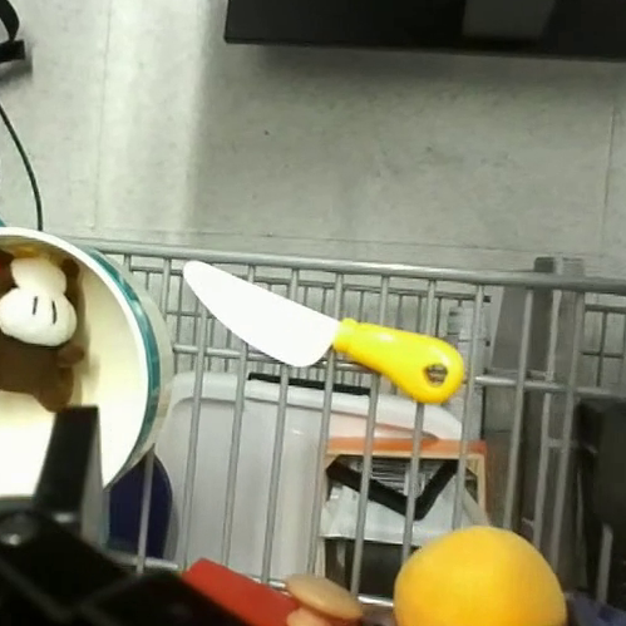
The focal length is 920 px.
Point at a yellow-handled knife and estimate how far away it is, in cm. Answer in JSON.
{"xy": [284, 328], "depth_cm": 41.3}
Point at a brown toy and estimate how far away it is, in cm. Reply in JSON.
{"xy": [21, 356], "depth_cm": 41.5}
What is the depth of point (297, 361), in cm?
41.0
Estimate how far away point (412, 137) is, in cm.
111.0
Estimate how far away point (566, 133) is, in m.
1.070
